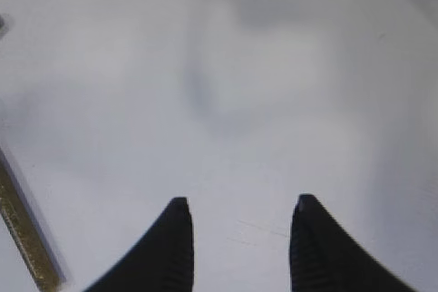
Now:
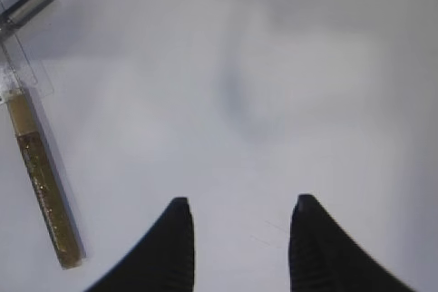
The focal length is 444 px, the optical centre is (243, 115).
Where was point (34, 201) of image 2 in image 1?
[6, 232]
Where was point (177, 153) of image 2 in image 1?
[144, 165]
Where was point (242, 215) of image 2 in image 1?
[216, 218]
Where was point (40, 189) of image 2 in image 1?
[10, 218]
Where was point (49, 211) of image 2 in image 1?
[22, 240]
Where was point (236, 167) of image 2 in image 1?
[204, 171]
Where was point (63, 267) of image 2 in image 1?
out of view
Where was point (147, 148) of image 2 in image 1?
[113, 164]
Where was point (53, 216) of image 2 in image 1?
[27, 244]
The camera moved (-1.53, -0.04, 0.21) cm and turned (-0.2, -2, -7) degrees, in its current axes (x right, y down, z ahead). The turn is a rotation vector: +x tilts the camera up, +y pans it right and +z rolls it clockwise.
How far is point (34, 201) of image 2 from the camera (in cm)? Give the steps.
Match in image 1: (6, 232)
Lens distortion: small
With the camera's turn undone = (6, 232) rotated by (0.2, 2, 7) degrees = (14, 200)
Shift in x = 14 - 34 = -20 px
Pixels from centre = 14 - 243 = -229 px
Depth = (focal length × move right - pixels from centre × move ahead) / shift = (444 × (-1.53) - (-229) × 0.21) / (-20) = (-679.32 - (-48.09)) / (-20) = -631.23 / (-20) = 31.6 cm
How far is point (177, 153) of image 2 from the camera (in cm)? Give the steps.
Match in image 1: (144, 165)
Lens distortion: small
With the camera's turn undone = (144, 165) rotated by (0.2, 2, 7) degrees = (155, 152)
Shift in x = 155 - 177 = -22 px
Pixels from centre = 155 - 243 = -88 px
Depth = (focal length × move right - pixels from centre × move ahead) / shift = (444 × (-1.53) - (-88) × 0.21) / (-22) = (-679.32 - (-18.48)) / (-22) = -660.84 / (-22) = 30.0 cm
